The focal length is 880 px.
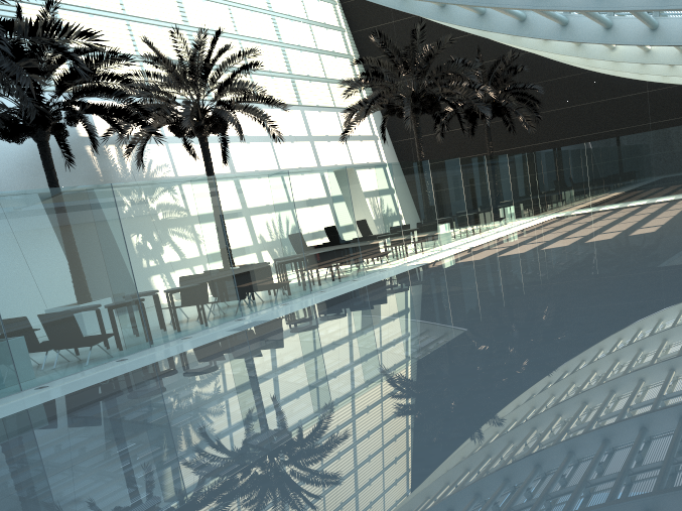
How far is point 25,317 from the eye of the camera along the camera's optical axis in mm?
12639

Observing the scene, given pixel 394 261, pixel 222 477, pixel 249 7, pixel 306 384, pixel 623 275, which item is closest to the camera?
pixel 222 477

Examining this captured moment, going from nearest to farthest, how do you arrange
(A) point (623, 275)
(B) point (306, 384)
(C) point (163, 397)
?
(B) point (306, 384) → (C) point (163, 397) → (A) point (623, 275)

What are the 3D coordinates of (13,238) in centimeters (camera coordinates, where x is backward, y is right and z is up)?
(-1275, -449, 18)

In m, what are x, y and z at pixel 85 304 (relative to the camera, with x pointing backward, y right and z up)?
(-13.70, -3.85, -0.77)

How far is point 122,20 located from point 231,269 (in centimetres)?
1351

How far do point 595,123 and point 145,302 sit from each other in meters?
28.2

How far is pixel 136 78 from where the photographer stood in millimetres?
27645

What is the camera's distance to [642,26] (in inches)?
777

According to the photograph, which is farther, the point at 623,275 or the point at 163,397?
the point at 623,275

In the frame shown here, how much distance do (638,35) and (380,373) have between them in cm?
1335

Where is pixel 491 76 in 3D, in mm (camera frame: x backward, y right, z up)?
(-40369, 6554, 7579)

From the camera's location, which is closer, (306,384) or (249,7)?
(306,384)

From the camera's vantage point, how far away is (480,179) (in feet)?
104

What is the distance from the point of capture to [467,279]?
57.7 ft

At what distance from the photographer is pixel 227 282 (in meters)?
17.1

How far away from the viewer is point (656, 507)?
430 centimetres

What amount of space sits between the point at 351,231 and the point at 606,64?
47.4 ft

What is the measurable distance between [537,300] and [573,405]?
6.34 m

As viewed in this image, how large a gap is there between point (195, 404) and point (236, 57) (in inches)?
663

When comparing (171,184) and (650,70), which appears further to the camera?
(650,70)

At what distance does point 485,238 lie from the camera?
98.2ft

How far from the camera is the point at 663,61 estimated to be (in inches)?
996
